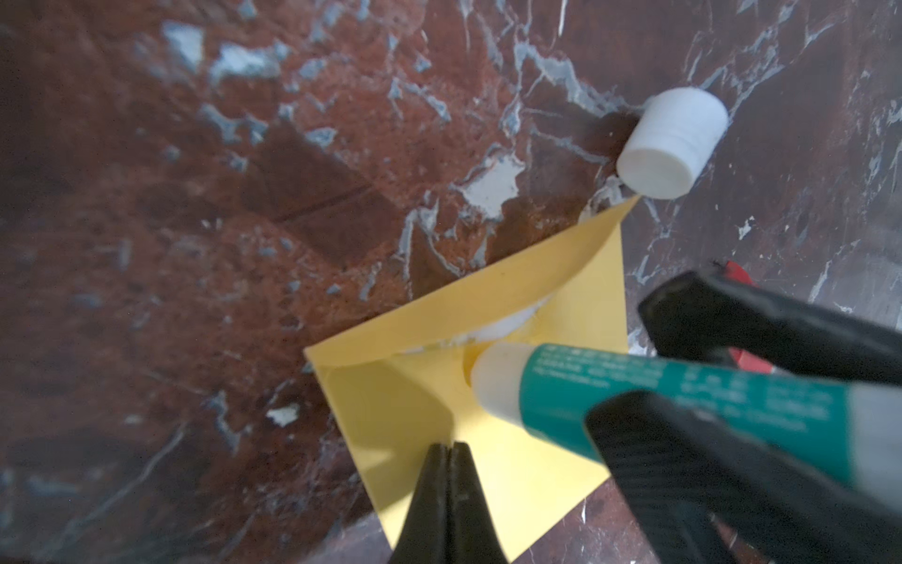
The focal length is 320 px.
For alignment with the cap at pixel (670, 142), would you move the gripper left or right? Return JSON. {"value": "right"}
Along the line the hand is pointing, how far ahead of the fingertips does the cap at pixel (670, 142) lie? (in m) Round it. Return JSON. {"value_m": 0.04}
